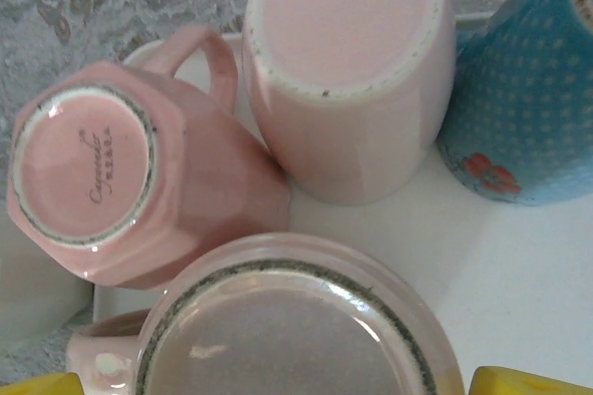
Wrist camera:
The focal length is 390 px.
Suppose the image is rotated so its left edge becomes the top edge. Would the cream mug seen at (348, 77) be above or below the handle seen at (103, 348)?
below
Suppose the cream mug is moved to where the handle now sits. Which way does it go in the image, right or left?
left
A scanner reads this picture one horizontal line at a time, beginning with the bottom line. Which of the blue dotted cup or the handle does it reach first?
the handle
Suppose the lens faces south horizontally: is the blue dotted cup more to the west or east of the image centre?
west
